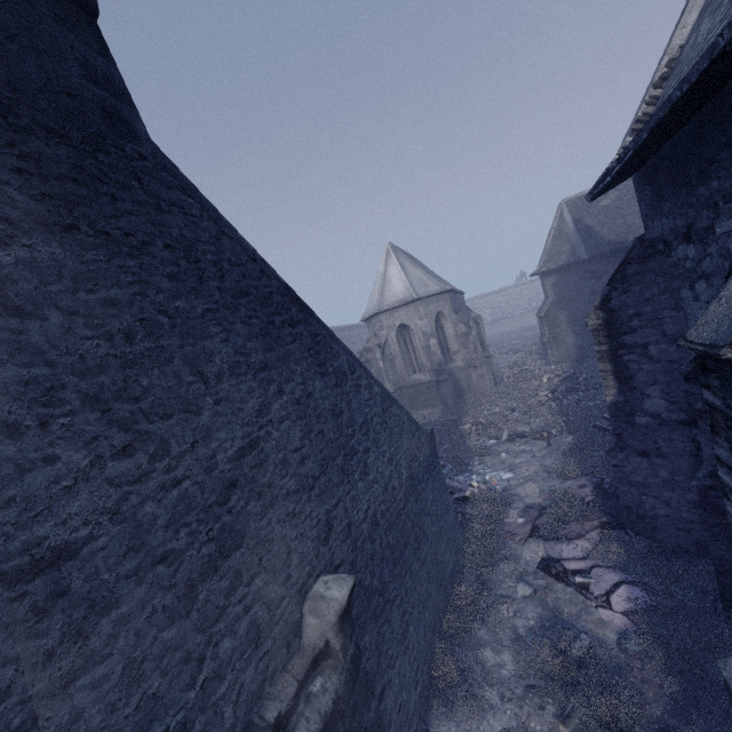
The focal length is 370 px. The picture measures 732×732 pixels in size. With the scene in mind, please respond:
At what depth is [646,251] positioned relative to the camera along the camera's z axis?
605cm

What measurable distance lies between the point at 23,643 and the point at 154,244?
2.99m

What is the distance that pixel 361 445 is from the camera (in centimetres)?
588

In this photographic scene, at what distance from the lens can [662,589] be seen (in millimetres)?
6117

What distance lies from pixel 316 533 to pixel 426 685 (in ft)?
12.3

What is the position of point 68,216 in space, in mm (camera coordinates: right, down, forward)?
(-2235, -1120, 2746)

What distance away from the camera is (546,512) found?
9.74 m

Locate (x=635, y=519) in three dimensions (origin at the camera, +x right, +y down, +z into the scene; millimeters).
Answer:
(5534, 3161, 7520)

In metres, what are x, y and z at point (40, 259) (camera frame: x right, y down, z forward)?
(-2.23, -0.73, 2.51)

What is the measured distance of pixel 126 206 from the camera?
3221 mm

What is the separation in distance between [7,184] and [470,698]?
823 cm

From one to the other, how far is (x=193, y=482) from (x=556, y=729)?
592 cm

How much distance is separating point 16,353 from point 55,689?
192 cm

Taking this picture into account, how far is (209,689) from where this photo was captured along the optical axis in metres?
2.84

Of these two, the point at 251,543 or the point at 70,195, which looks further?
the point at 251,543

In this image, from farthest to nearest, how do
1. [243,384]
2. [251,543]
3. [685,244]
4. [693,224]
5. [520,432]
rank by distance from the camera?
[520,432], [685,244], [693,224], [243,384], [251,543]

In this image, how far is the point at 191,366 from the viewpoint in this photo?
3430 mm

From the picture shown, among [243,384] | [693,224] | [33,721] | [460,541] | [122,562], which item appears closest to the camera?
[33,721]

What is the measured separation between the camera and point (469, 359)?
2461cm

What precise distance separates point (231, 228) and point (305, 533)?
3752 mm

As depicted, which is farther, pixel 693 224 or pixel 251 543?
pixel 693 224

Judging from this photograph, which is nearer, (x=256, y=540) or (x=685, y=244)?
(x=256, y=540)

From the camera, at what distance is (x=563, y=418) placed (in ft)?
52.5
